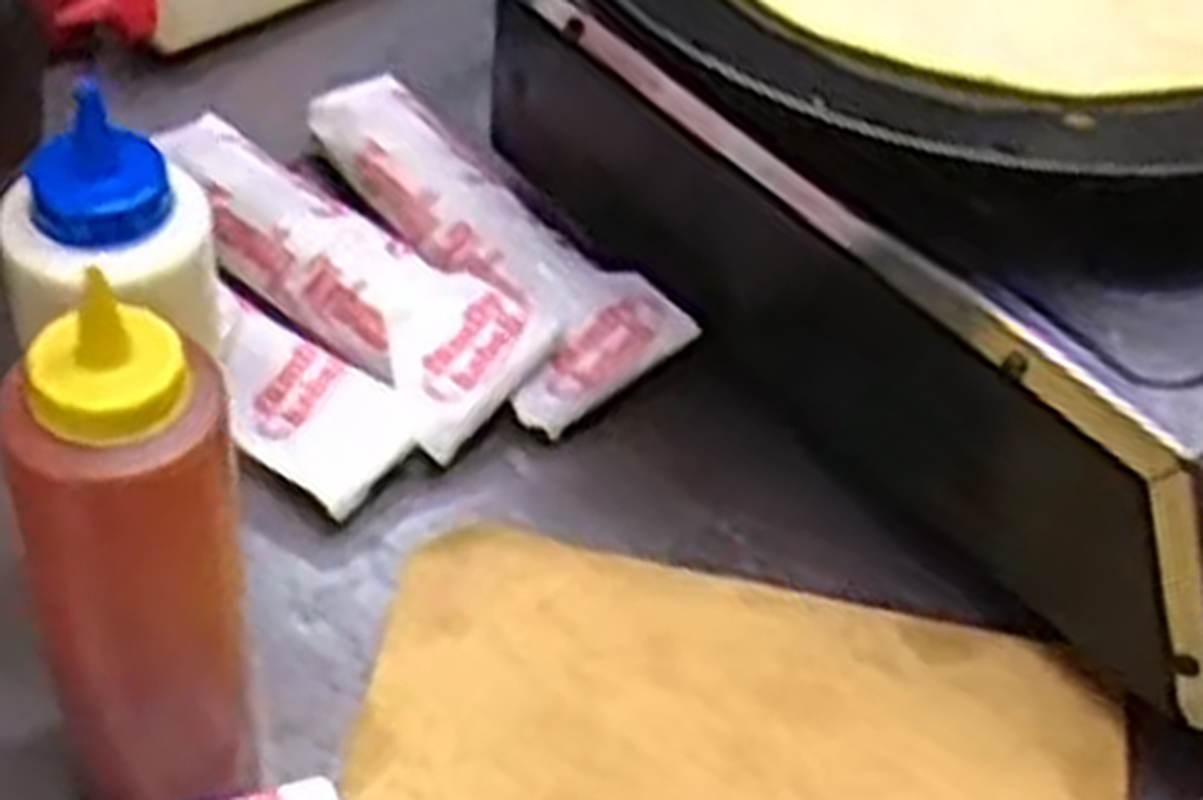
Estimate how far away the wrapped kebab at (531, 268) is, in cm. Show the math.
Edges: (377, 74), (615, 397)
Physical span: about 16.0 cm
Span in the image = sqrt((615 - 377)^2 + (397 - 74)^2) = 401 px
Focal length: about 1940 px
Depth = focal length * physical span / span in the image = 1940 * 16.0 / 401 = 77.4 cm
